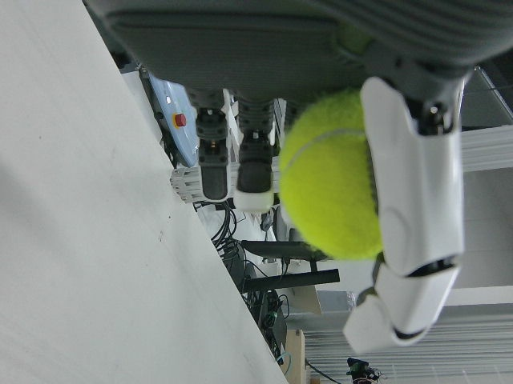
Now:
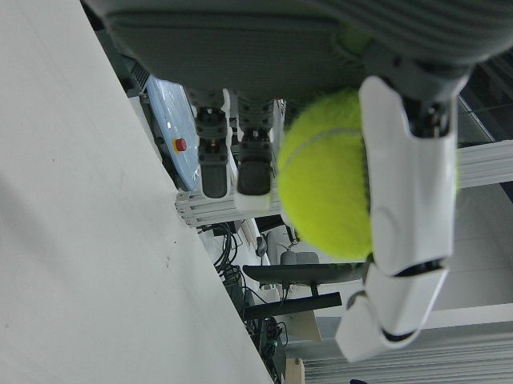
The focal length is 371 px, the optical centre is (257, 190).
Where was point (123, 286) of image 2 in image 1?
[113, 258]
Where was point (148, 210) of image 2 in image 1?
[141, 185]
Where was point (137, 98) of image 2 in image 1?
[135, 72]
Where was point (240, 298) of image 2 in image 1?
[240, 271]
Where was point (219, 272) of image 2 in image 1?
[217, 246]
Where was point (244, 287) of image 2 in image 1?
[245, 260]
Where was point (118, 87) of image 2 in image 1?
[110, 63]
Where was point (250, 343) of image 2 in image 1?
[248, 316]
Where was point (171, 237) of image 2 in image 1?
[166, 212]
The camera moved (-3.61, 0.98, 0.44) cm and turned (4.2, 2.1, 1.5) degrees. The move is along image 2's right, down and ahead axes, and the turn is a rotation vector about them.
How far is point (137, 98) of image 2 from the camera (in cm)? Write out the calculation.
In image 1: (135, 72)
Lens distortion: small
Without the rotation = (135, 72) rotated by (-4.2, -2.1, -1.5) degrees = (120, 103)
Disparity in x = 120 - 137 = -17 px
Pixels from centre = 120 - 257 = -137 px
Depth = (focal length · move right - pixels from centre · move ahead) / disparity = (371 · (-3.61) - (-137) · 0.44) / (-17) = (-1339.31 - (-60.28)) / (-17) = -1279.03 / (-17) = 75.2 cm
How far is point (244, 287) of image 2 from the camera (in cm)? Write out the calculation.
In image 1: (245, 260)
Lens distortion: small
Without the rotation = (245, 260) rotated by (-4.2, -2.1, -1.5) degrees = (233, 289)
Disparity in x = 233 - 244 = -11 px
Pixels from centre = 233 - 257 = -24 px
Depth = (focal length · move right - pixels from centre · move ahead) / disparity = (371 · (-3.61) - (-24) · 0.44) / (-11) = (-1339.31 - (-10.56)) / (-11) = -1328.75 / (-11) = 120.8 cm
